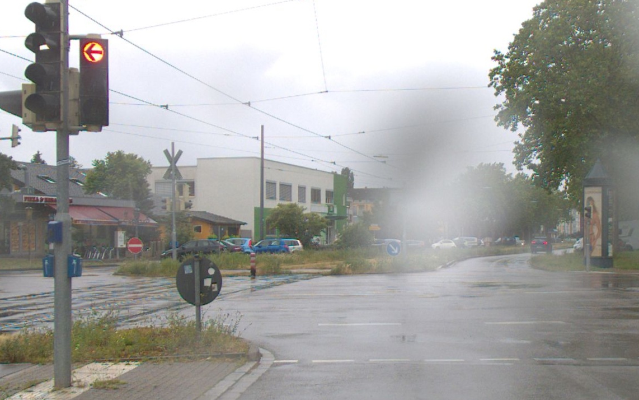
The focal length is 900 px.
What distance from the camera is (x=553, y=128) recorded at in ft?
160

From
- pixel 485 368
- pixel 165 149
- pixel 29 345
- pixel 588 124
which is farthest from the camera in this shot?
pixel 588 124

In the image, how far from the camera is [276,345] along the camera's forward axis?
12.4 metres

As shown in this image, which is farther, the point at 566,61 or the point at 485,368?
the point at 566,61

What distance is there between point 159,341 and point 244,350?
113 centimetres

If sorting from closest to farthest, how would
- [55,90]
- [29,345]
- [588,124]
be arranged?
[55,90]
[29,345]
[588,124]

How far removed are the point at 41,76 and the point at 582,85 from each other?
1723 inches

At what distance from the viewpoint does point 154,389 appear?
891 cm

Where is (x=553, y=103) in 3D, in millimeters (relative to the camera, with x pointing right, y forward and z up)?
(12831, 48849, 5032)

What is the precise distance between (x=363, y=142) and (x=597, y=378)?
88.6ft

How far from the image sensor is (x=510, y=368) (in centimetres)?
1008

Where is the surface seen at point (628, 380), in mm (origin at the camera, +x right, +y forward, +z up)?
(3271, 9323, -1823)

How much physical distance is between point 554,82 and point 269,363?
142ft

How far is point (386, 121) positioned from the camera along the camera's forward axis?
3588cm

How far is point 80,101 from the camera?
9.13m

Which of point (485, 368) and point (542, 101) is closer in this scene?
point (485, 368)

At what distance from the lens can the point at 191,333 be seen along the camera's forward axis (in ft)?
37.1

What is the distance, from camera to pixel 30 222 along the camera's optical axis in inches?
2427

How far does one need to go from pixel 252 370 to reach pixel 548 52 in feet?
139

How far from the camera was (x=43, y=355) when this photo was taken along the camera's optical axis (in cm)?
1110

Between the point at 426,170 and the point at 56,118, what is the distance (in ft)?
91.8

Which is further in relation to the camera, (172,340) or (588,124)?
(588,124)

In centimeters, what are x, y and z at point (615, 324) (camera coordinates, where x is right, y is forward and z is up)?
(494, 1474, -198)
